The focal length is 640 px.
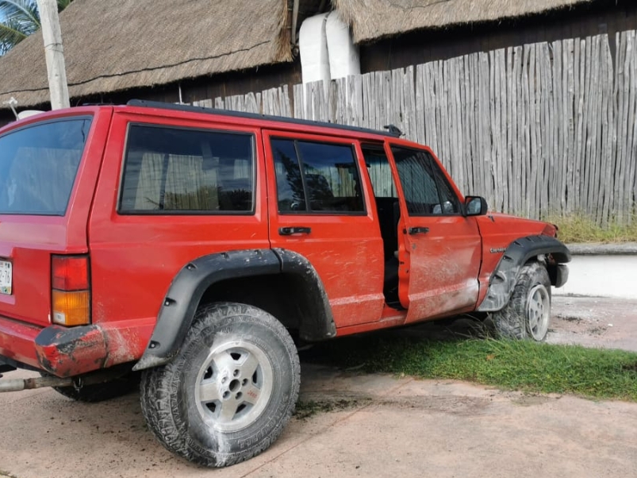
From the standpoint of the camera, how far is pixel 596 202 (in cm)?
754

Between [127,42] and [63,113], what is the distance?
37.6 feet

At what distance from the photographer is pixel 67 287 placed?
297 centimetres

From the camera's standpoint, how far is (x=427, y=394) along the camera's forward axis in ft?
14.7

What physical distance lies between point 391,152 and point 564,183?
385 cm

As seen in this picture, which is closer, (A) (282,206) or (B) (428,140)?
(A) (282,206)

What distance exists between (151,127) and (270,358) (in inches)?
55.3

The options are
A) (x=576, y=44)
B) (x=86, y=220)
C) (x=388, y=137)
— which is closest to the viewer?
(x=86, y=220)

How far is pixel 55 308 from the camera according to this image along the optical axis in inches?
120

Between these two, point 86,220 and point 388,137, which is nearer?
point 86,220

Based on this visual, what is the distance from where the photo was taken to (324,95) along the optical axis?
9.45 m

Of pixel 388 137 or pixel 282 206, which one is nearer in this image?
pixel 282 206

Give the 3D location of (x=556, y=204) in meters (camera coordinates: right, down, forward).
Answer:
(2.90, -0.42, 7.78)

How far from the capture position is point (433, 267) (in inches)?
185

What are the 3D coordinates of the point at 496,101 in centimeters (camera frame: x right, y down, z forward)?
(225, -174, 810)

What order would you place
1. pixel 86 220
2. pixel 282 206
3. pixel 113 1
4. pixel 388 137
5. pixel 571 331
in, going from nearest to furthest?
pixel 86 220
pixel 282 206
pixel 388 137
pixel 571 331
pixel 113 1

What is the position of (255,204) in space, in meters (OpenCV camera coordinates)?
(-0.36, -0.20, 3.70)

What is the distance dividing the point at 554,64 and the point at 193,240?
5.90 meters

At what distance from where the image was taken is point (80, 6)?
18.2 m

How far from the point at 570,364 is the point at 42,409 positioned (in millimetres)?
3832

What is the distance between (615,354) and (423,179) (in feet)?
6.41

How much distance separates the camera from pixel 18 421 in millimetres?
4451

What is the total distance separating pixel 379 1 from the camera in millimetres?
9586
